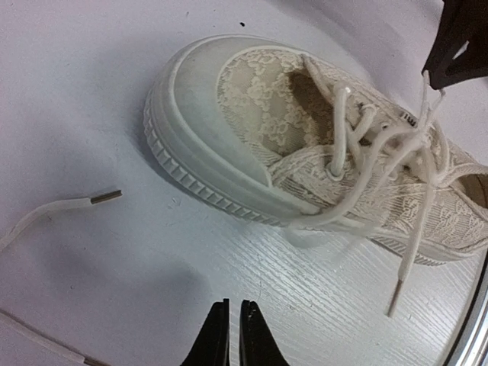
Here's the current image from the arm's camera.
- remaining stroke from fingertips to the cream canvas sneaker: 4 cm
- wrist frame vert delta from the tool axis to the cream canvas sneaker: Up by 5 cm
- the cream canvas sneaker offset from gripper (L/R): Right by 2 cm
